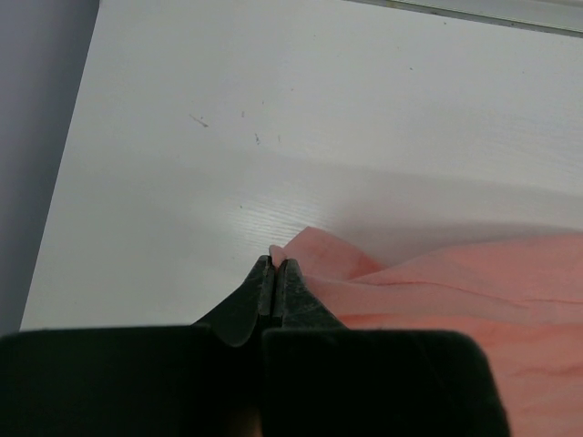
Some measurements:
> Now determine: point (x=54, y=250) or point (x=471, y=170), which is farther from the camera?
point (x=54, y=250)
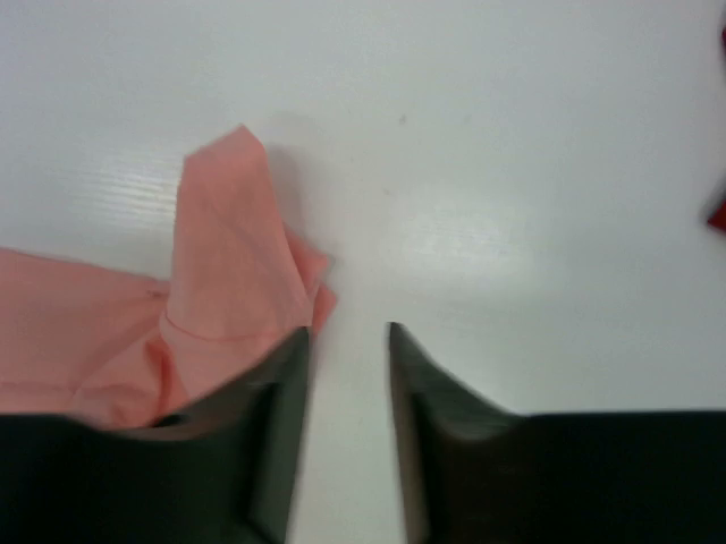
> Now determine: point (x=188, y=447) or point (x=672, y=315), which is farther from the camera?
point (x=672, y=315)
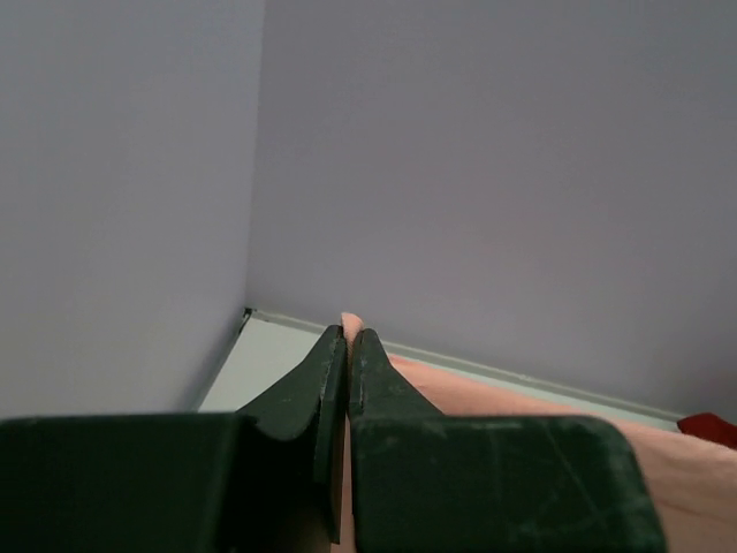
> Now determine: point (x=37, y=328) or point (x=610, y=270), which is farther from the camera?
point (x=610, y=270)
